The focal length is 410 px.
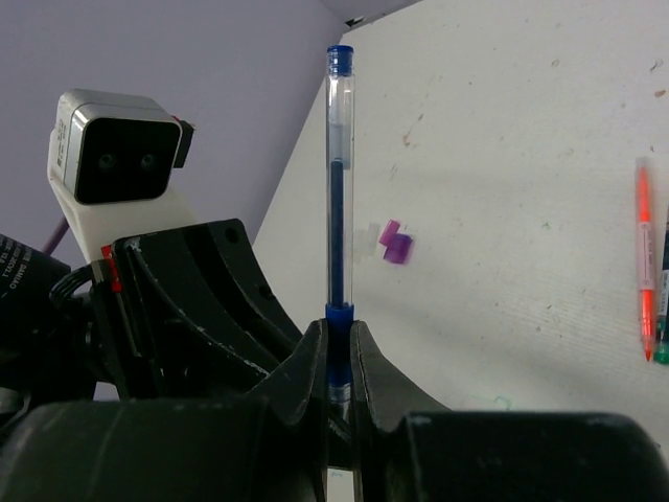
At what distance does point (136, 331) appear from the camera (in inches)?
6.40

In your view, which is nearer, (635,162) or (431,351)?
(635,162)

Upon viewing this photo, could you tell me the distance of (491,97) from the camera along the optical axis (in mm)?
435

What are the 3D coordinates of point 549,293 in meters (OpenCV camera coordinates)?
(0.160, 0.028, 0.318)

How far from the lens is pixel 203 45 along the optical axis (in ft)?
2.205

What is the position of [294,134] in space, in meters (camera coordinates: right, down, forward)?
(-0.094, -0.237, 0.791)

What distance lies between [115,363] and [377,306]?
31.7cm

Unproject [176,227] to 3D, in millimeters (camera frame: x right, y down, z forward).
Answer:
(-80, -14, 197)

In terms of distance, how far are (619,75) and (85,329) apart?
426mm

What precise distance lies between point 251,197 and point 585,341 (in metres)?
0.617

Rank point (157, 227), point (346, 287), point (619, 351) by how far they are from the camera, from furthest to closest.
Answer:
point (619, 351) > point (157, 227) > point (346, 287)

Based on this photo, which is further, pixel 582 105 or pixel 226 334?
pixel 582 105

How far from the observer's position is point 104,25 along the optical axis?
0.593 meters

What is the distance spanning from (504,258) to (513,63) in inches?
8.68

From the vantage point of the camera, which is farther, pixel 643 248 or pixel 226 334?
pixel 643 248

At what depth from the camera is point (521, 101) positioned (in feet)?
1.326

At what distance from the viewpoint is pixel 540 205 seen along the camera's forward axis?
13.75 inches

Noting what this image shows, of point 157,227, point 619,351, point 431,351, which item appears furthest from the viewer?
point 431,351

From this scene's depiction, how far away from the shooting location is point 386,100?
58.6 cm

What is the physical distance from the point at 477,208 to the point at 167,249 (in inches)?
12.23

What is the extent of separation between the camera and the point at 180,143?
190 millimetres

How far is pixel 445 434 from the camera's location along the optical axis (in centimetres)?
3.5

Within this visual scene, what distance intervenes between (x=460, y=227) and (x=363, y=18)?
0.527 meters
